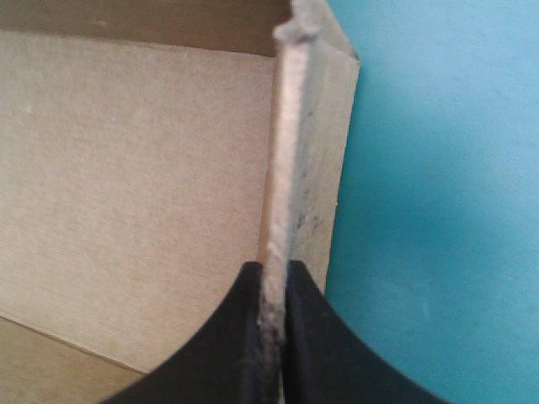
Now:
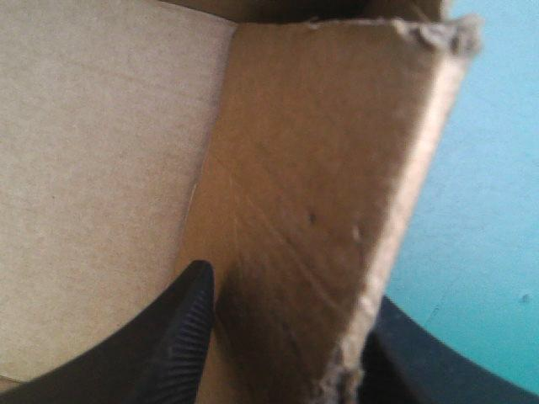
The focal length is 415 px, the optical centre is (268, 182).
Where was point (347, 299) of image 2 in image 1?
on the gripper
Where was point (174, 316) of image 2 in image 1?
on the gripper
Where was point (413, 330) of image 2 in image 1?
on the gripper
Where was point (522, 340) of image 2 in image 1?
out of view
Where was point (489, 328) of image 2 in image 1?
out of view
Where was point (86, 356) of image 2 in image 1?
on the gripper
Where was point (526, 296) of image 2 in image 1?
out of view
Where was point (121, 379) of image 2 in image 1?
on the gripper
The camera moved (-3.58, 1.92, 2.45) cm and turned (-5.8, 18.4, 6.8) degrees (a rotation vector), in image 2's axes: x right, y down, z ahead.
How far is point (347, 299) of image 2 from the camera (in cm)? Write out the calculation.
Match in image 1: it moves with the camera, so can't triangulate
Depth ≈ 7.4 cm
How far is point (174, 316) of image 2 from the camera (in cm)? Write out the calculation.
Match in image 1: it moves with the camera, so can't triangulate
Depth ≈ 8.7 cm
